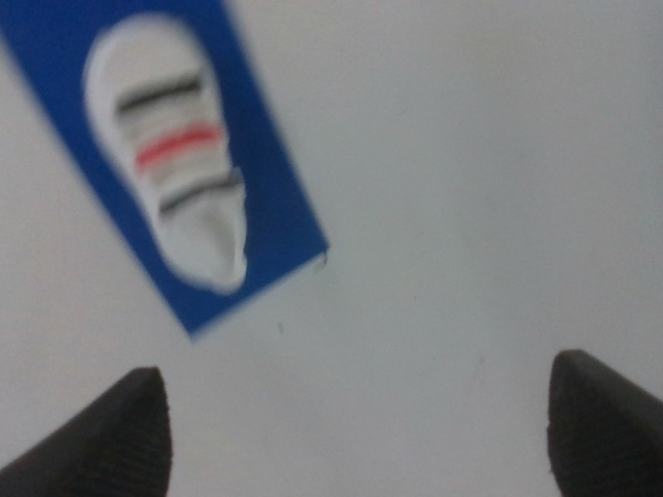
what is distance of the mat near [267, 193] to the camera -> about 35.9 cm
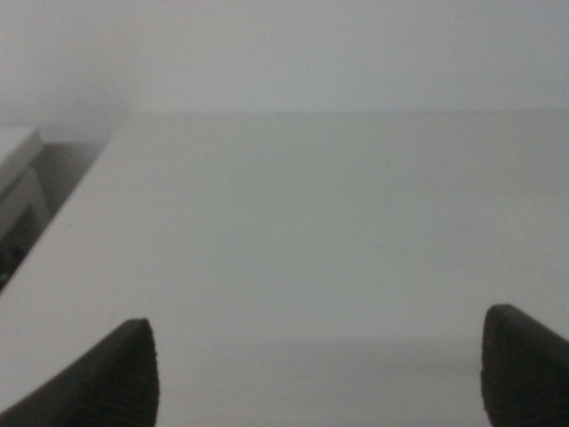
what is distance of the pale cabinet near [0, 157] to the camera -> about 56.9 cm
